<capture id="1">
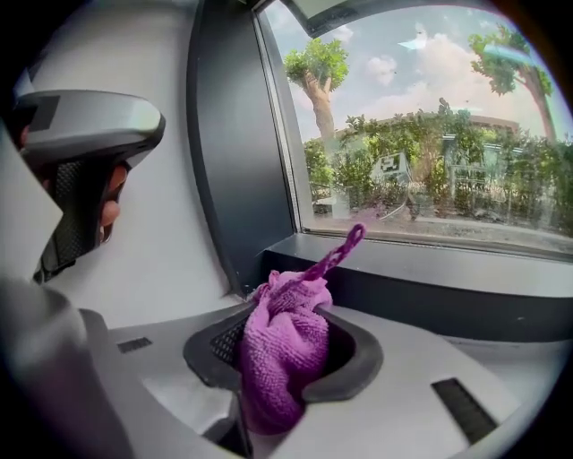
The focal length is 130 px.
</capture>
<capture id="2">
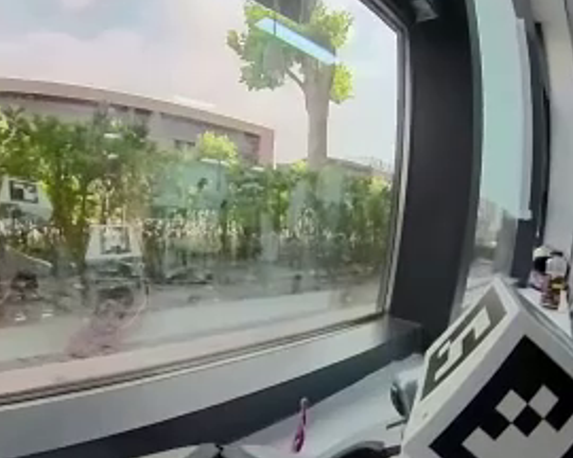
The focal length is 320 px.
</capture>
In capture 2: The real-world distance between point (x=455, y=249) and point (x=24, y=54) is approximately 63 centimeters.
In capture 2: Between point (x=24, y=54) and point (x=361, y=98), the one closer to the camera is point (x=24, y=54).
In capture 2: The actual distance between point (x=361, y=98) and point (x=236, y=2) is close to 26 centimeters.
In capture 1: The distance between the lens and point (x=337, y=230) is 19 centimeters.
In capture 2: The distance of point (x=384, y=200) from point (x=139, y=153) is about 45 centimeters.
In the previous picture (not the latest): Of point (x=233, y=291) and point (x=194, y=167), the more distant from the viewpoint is point (x=233, y=291).
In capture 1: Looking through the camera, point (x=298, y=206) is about 21 centimeters away.
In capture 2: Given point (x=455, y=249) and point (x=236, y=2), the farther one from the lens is point (x=455, y=249).
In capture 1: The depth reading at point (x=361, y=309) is 10 centimeters.
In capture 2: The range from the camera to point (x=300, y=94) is 43 centimeters.
